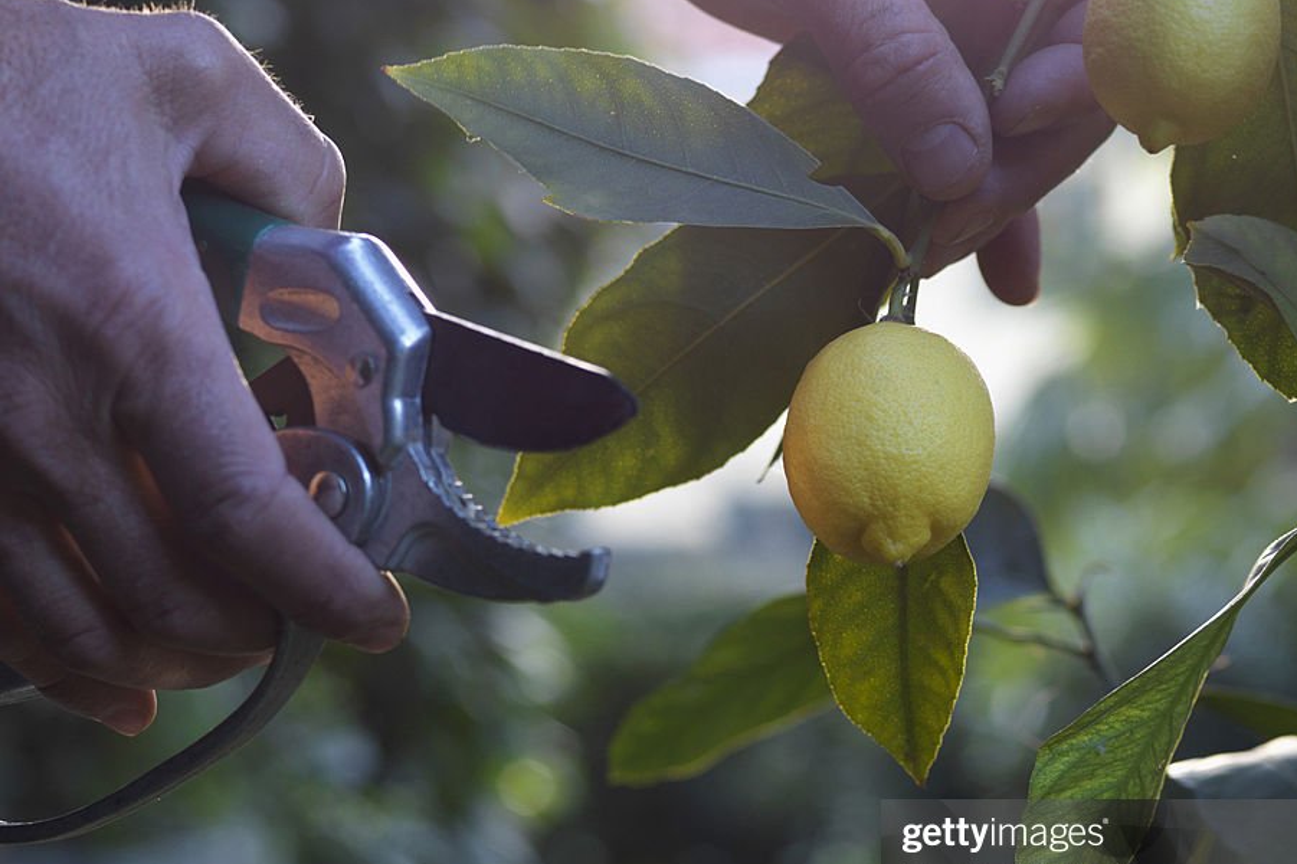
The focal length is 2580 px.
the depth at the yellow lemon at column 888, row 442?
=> Along the camera's viewing axis, the yellow lemon at column 888, row 442 is 616 mm out.
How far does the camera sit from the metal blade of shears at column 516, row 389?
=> The camera is separated from the metal blade of shears at column 516, row 389 by 638 mm.
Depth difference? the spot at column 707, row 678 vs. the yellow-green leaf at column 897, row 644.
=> The depth gap between the yellow-green leaf at column 897, row 644 and the farther spot at column 707, row 678 is 181 mm.
